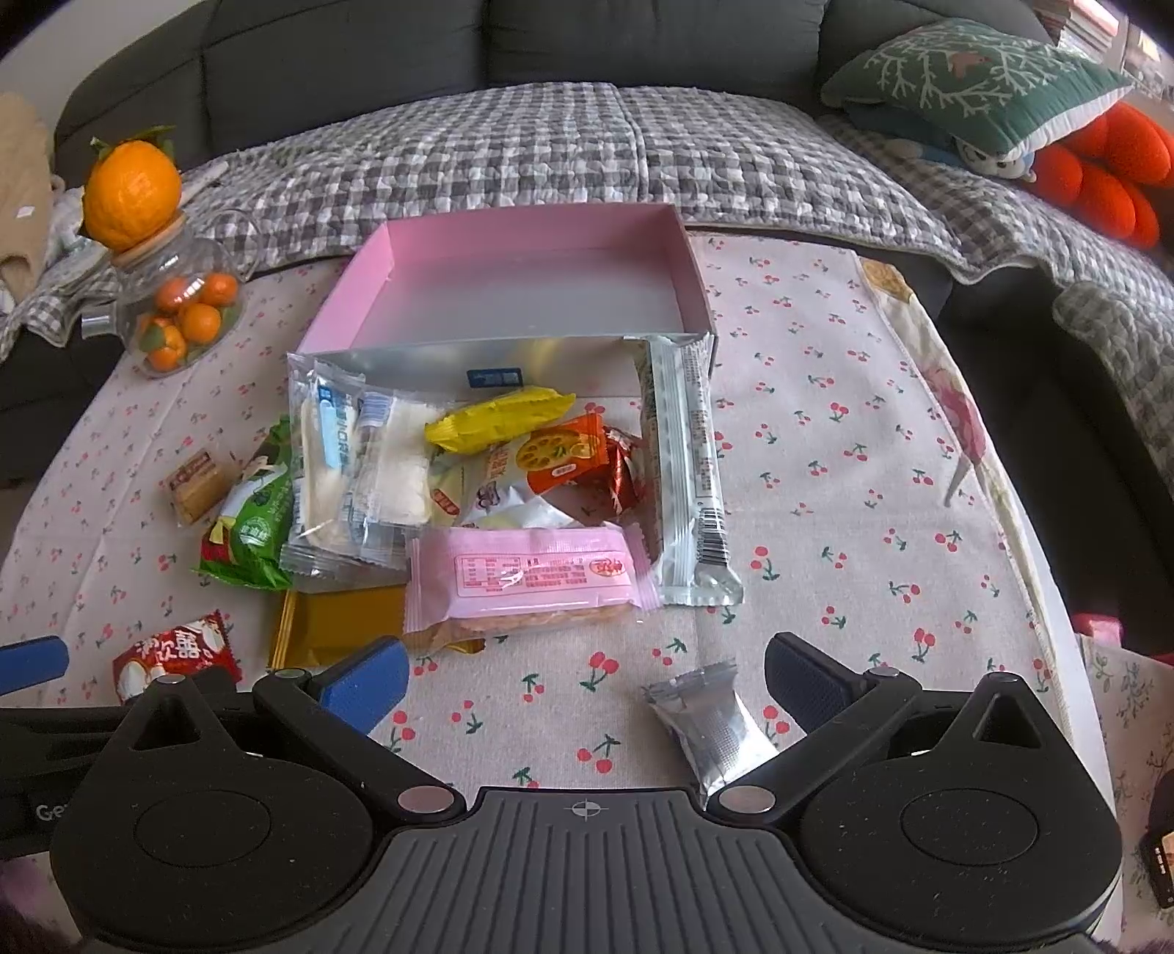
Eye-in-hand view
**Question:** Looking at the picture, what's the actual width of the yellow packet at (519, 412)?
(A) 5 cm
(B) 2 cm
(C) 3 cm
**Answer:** B

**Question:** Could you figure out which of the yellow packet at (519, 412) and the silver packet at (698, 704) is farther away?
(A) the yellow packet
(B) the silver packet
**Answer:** A

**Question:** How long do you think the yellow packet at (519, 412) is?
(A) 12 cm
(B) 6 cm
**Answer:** B

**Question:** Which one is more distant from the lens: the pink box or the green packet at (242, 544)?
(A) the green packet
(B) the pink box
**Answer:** B

